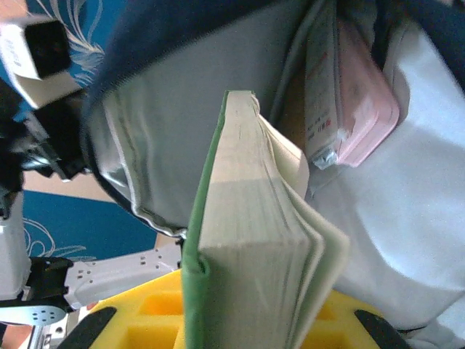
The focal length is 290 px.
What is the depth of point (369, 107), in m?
0.28
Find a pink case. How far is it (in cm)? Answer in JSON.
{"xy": [370, 107], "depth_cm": 27.4}
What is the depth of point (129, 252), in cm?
78.3
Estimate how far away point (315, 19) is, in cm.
38.4
